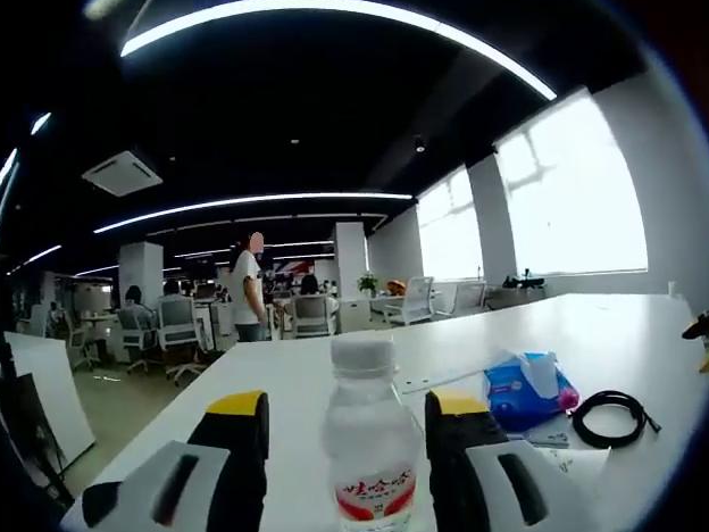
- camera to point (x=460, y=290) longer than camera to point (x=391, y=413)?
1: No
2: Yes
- 2
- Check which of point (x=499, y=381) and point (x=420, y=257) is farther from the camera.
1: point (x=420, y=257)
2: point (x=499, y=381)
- 1
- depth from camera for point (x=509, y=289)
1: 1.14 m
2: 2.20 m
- 2
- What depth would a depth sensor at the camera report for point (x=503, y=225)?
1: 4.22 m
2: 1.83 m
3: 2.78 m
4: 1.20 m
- 3
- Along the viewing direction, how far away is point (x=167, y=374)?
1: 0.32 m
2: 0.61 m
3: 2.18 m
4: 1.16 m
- 3
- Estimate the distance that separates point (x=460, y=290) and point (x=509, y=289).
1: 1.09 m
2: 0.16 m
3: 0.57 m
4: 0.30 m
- 3
